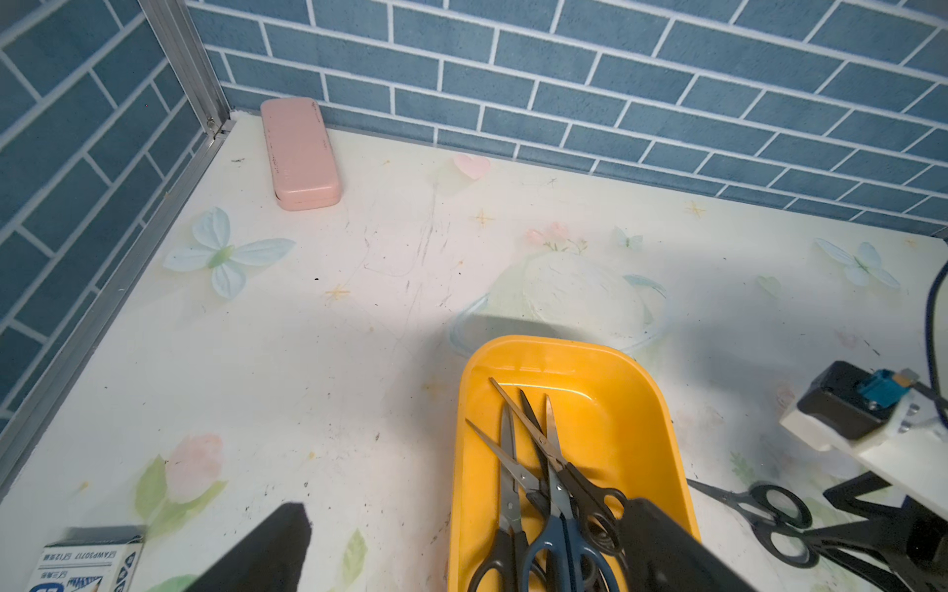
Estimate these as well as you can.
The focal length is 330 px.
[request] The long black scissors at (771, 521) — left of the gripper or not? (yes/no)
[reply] No
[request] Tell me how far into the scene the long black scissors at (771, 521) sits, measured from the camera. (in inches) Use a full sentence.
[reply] Relative to the camera, the long black scissors at (771, 521) sits at a depth of 11.5 inches.
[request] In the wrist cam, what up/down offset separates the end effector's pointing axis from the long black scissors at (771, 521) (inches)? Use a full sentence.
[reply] According to the wrist camera, the long black scissors at (771, 521) sits relative to the claw's center line at 7.7 inches down.
